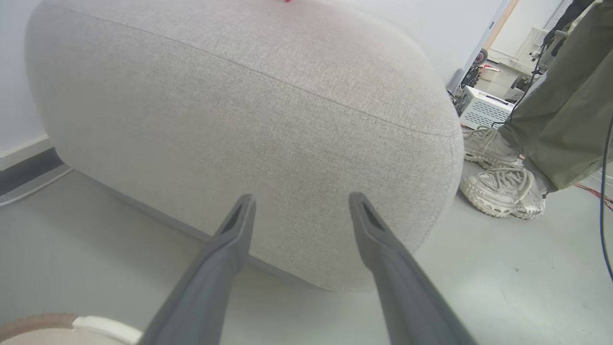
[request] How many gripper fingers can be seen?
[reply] Two fingers
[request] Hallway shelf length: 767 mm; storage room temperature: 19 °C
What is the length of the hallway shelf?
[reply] 767 mm
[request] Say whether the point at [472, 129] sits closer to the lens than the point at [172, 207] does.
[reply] No.
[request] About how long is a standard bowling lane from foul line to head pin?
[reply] About 18 metres (60 feet)
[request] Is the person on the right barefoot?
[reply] No, the person is wearing shoes.
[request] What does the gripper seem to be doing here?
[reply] Possibly approaching the grey upholstered furniture
